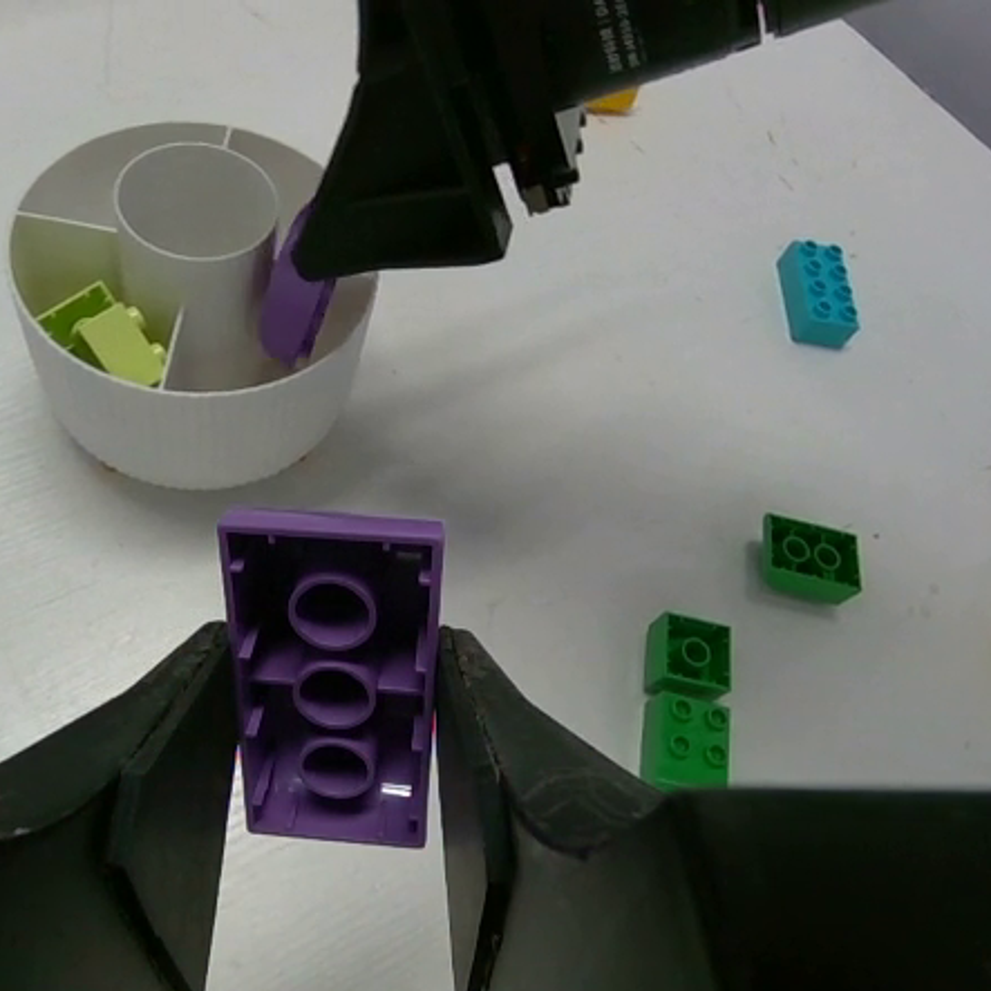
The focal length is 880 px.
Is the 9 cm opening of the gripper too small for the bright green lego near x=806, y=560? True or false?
False
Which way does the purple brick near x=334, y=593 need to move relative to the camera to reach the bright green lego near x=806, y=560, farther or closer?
Farther
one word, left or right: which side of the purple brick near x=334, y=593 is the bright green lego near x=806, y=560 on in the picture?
Right
